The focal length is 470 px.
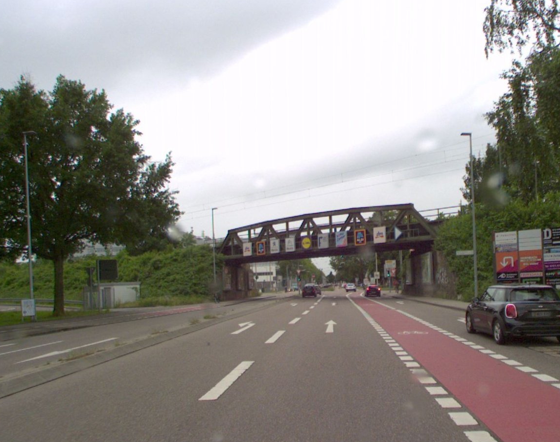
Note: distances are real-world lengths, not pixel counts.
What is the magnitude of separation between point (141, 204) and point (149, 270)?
3074 cm

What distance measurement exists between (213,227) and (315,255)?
46.6ft

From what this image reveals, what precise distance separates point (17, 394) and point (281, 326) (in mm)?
10541

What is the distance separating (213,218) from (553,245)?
3579 centimetres

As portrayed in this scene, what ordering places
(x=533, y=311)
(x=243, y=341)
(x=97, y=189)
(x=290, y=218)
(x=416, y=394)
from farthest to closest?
(x=290, y=218) → (x=97, y=189) → (x=243, y=341) → (x=533, y=311) → (x=416, y=394)

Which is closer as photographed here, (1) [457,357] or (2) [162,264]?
(1) [457,357]

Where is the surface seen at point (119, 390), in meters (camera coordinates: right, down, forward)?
(-2.35, 2.49, 7.03)

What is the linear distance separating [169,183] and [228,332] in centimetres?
1998

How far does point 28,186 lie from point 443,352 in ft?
89.2

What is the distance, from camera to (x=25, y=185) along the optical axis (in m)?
31.3

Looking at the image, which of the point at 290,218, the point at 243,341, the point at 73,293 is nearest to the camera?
the point at 243,341

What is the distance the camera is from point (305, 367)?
27.0 ft

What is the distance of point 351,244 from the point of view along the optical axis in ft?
152

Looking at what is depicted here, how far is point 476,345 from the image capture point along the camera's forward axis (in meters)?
10.2

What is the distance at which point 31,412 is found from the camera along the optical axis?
595cm

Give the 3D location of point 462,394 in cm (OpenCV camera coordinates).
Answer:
(245, 228, 592)

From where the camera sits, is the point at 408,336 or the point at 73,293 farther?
the point at 73,293

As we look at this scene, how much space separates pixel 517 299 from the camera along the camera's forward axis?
997cm

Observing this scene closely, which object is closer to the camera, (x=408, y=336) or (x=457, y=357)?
(x=457, y=357)

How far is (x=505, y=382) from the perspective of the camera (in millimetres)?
6374

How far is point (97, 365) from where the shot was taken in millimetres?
9527

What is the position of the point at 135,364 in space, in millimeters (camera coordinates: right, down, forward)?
(-2804, 2818, 9361)

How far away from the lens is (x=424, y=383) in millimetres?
6616
